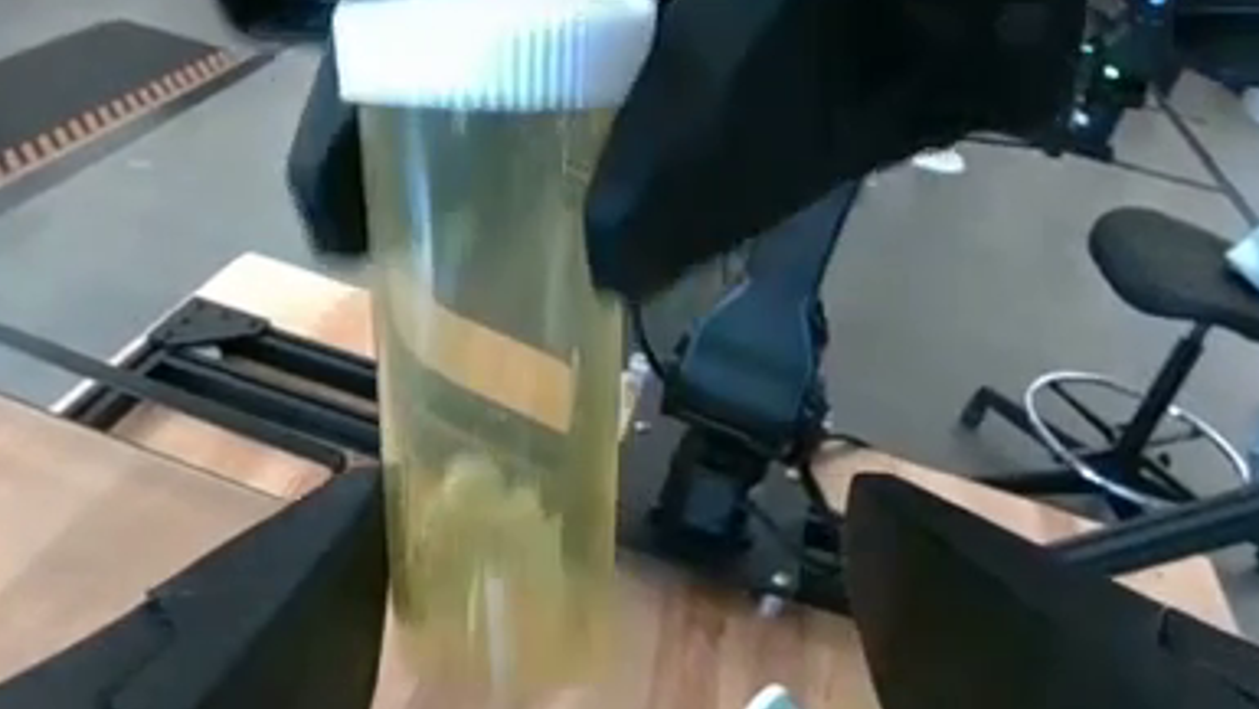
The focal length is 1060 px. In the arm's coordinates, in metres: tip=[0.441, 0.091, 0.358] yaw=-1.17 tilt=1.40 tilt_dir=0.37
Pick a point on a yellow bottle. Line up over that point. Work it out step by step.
Yellow bottle: pixel (482, 331)
Going straight down, the gripper lands: below the picture
Error right in the picture ~ -0.020 m
Error up in the picture ~ 0.000 m
Picture right, in the arm's axes = (cos(yaw), sin(yaw)) = (cos(-1.17), sin(-1.17)) = (0.390, -0.921)
Picture up, in the arm's axes = (-sin(yaw), cos(yaw)) = (0.921, 0.390)
Move = error right * picture right + error up * picture up = -0.020 * (0.390, -0.921) + 0.000 * (0.921, 0.390) = (-0.008, 0.018) m
New position = tip + move = (0.441, 0.091) + (-0.008, 0.018) = (0.433, 0.109) m
Length of the move = sqrt((-0.008)**2 + 0.018**2) = 0.01970 m
Lined up before moving (within 0.02 m)? 0.01970 < 0.02, so yes
